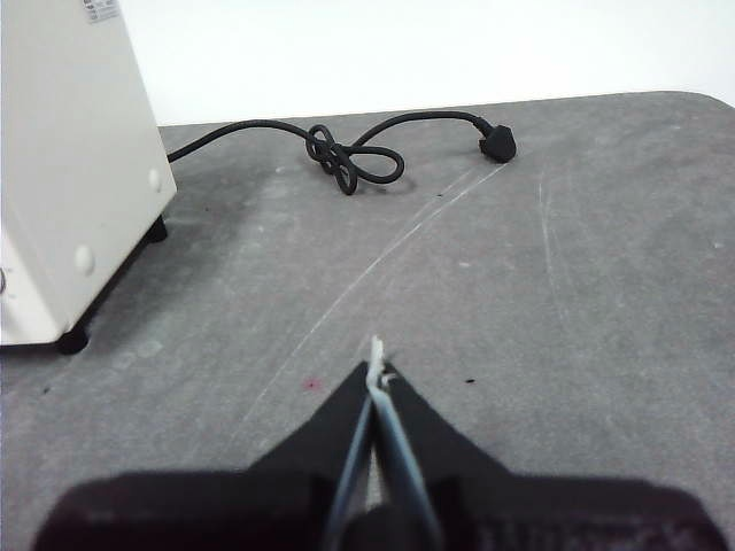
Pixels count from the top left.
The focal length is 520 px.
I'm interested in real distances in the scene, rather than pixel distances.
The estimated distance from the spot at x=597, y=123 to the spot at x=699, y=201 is 21 centimeters.
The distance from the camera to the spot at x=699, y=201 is 44 centimeters.
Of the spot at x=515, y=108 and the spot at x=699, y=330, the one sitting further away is the spot at x=515, y=108.
